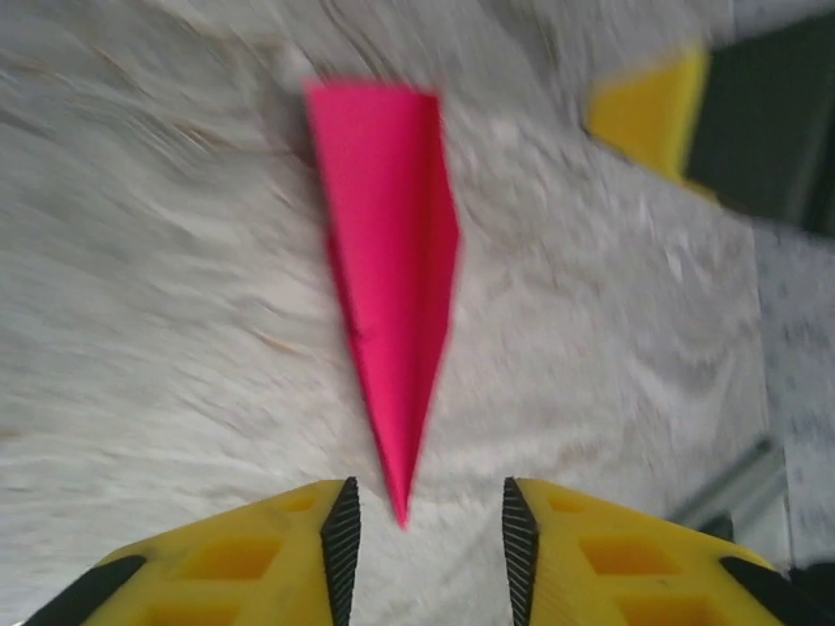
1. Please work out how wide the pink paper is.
0.05m
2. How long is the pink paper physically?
0.16m
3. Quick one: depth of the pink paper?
0.23m
